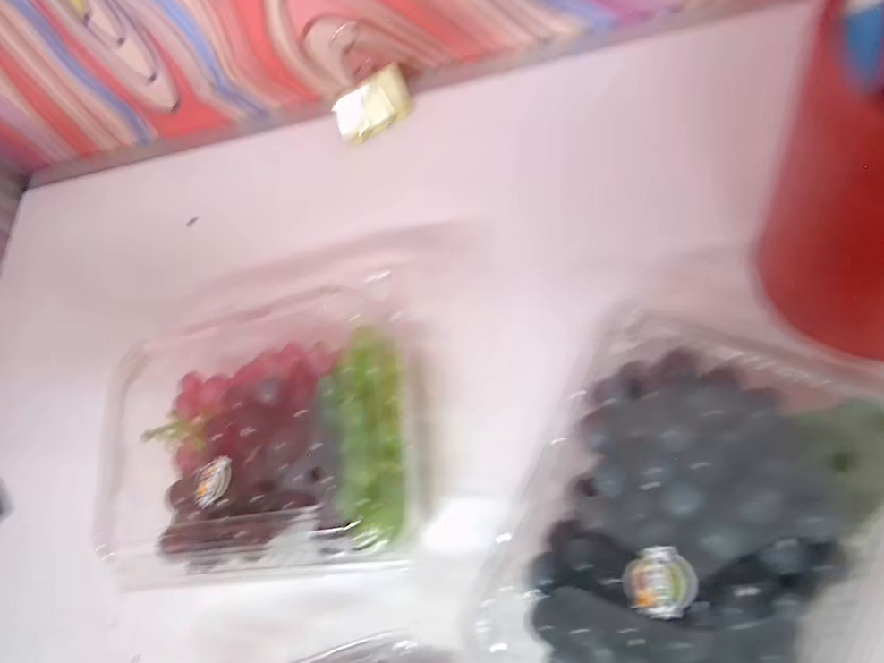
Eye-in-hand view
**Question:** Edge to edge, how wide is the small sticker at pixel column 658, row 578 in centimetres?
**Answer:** 2.7 cm

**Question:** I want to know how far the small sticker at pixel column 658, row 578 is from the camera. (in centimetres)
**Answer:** 24.1 cm

